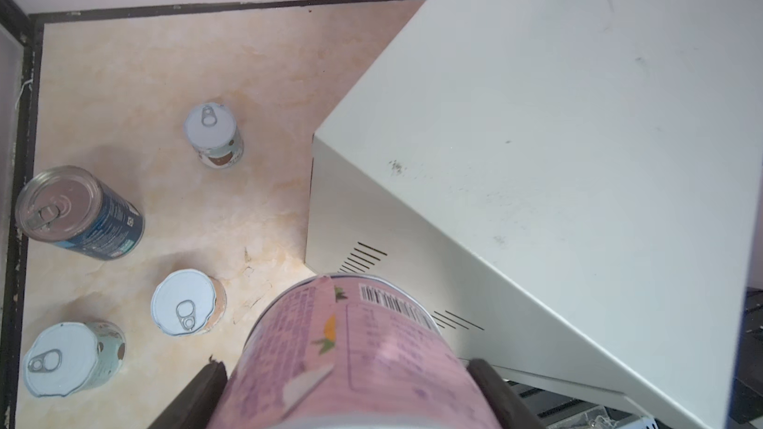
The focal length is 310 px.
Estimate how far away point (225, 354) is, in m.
0.42
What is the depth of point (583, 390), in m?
0.17
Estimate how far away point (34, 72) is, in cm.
52.2
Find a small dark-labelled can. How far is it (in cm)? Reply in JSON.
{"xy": [73, 214], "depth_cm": 35.3}
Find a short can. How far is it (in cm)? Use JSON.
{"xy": [211, 125], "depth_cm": 46.1}
